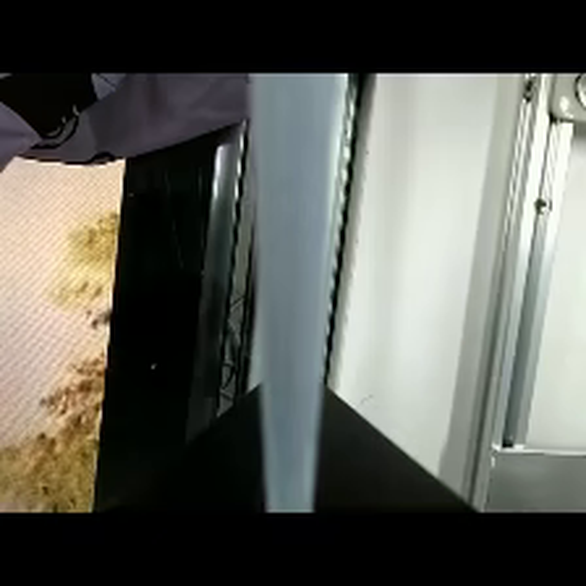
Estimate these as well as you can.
(1) I want to know how far the spot at pixel (x=516, y=375) is from the camera. (Unit: millimetres)
Solution: 305 mm.
(2) How far back from the lens is the spot at pixel (x=100, y=362)? (Unit: millimetres)
Solution: 288 mm.
(3) Between the spot at pixel (x=95, y=95) and the spot at pixel (x=145, y=173), which is at greater depth?
Solution: The spot at pixel (x=145, y=173).
(4) Compute the depth of the spot at pixel (x=205, y=406) in camera coordinates. (Unit: millimetres)
Solution: 298 mm.
(5) For this image, determine the depth of the spot at pixel (x=223, y=375). (Unit: millimetres)
Solution: 297 mm.
(6) Let me check the distance from the spot at pixel (x=17, y=443) to the spot at pixel (x=516, y=375). (Unit: millimetres)
Solution: 238 mm.
(7) How far apart are the spot at pixel (x=95, y=95) and the spot at pixel (x=145, y=173) in real space, point to point? (Unit: millimetres)
Solution: 48 mm.
